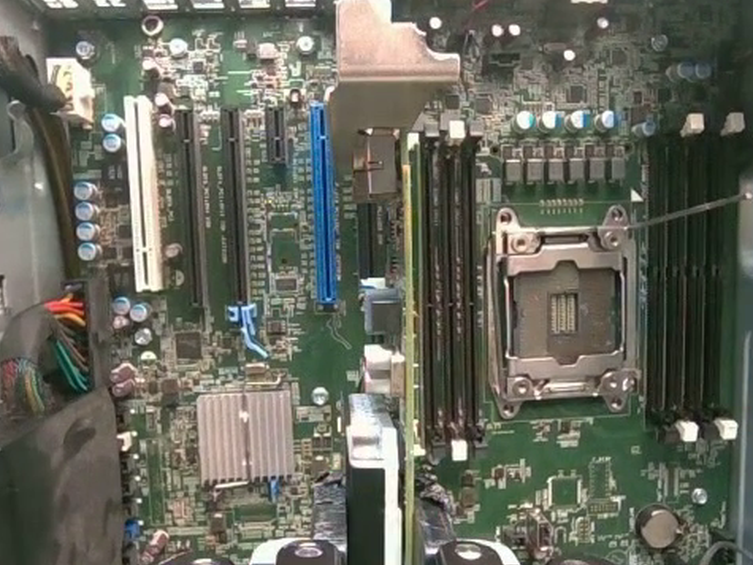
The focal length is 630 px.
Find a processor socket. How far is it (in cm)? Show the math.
Position in the image: (561, 284)
Edges: (560, 230), (562, 398)
Apparent size = sqrt((562 - 560)^2 + (398 - 230)^2) = 168 px
True size: about 8.2 cm
Depth = focal length * true size / apparent size = 630 * 8.2 / 168 = 30.8 cm
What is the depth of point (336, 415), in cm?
30.4
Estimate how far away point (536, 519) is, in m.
0.32
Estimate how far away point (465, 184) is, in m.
0.29
